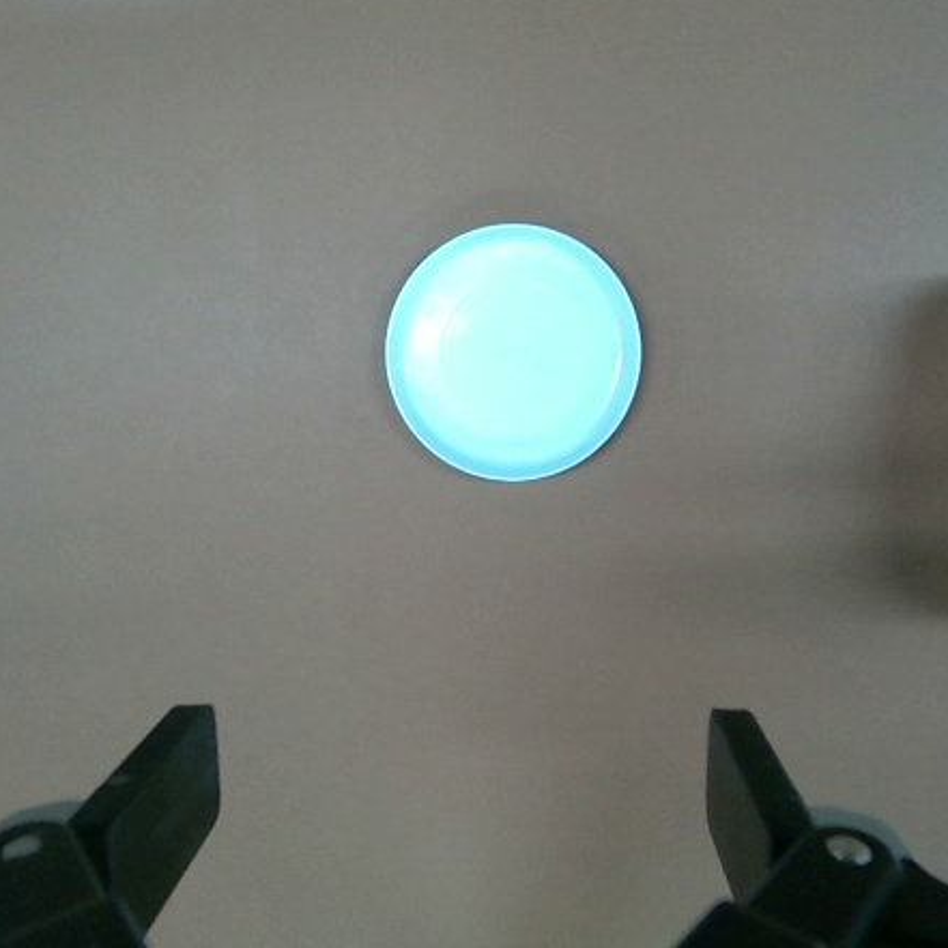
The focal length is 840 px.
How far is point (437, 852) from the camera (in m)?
0.66
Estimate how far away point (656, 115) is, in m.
0.61
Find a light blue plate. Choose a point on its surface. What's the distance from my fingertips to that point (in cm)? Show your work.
Where the fingertips would meet: pixel (461, 756), depth ~ 16.4 cm
Light blue plate: pixel (514, 334), depth ~ 61.6 cm
Ahead = object depth - fingertip depth = 61.6 - 16.4 = 45.2 cm
Right of the fingertips ~ 1.1 cm
Down from the fingertips ~ -14.1 cm
Total distance = sqrt(ahead**2 + right**2 + down**2) = sqrt(45.2**2 + 1.1**2 + (-14.1)**2) = 47.4 cm
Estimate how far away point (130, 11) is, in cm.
61.9
